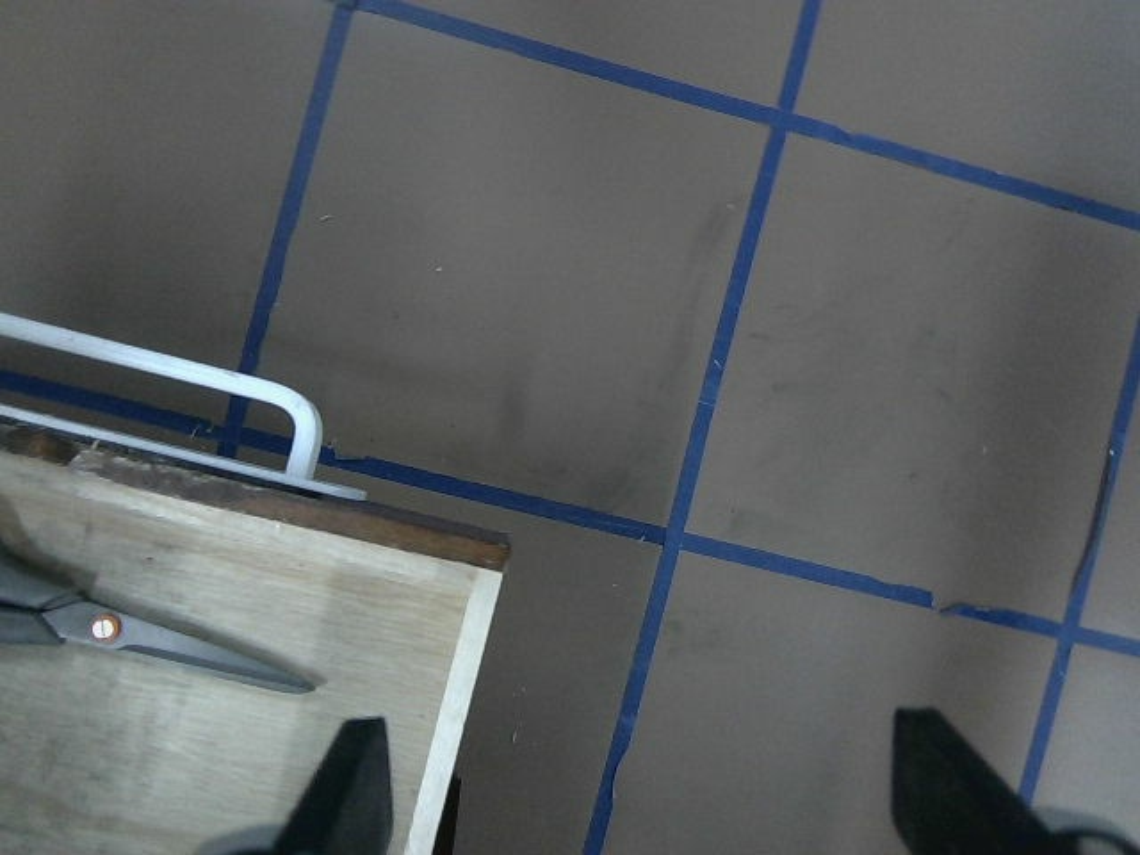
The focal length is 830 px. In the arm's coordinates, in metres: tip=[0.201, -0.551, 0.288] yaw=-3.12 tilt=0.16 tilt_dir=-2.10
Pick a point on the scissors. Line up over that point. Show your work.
Scissors: pixel (41, 613)
Where the gripper would land: (557, 553)
Gap right in the image ≈ -0.201 m
Gap up in the image ≈ -0.001 m
Image right, in the arm's axes = (cos(yaw), sin(yaw)) = (cos(-3.12), sin(-3.12)) = (-1.000, -0.022)
Image up, in the arm's axes = (-sin(yaw), cos(yaw)) = (0.022, -1.000)
Move = gap right × image right + gap up × image up = -0.201 × (-1.000, -0.022) + (-0.001) × (0.022, -1.000) = (0.201, 0.005) m
Goal = tip + move = (0.201, -0.551) + (0.201, 0.005) = (0.402, -0.546) m
Distance to move = √(0.201² + 0.005²) = 0.201 m
Lined up already (within 0.02 m)? 0.201 ≥ 0.02, so no
